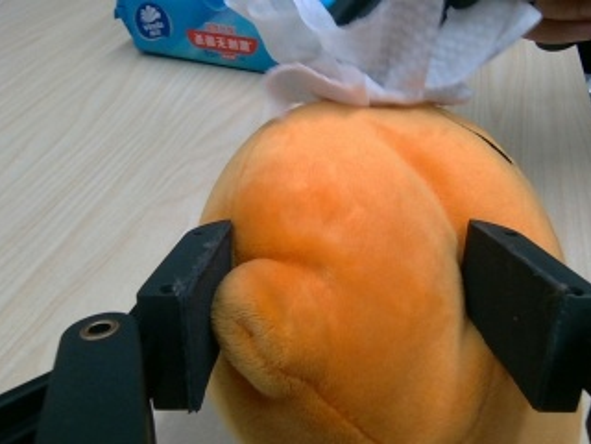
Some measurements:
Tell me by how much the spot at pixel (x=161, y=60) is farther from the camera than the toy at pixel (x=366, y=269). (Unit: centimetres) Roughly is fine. By about 26 cm.
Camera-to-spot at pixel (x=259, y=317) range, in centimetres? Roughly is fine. Roughly 8 cm from the viewpoint.
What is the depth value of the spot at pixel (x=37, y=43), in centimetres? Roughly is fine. 38 cm or so.
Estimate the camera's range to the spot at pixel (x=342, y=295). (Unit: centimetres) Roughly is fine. Roughly 8 cm from the viewpoint.
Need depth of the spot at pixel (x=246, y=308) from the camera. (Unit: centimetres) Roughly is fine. Close to 8 cm.
